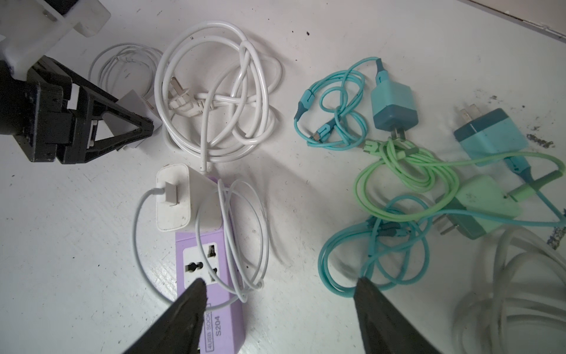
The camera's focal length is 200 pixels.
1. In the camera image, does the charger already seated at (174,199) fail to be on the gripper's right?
yes
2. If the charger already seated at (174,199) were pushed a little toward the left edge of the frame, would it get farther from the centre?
yes
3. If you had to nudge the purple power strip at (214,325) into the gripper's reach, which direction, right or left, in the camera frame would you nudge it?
right
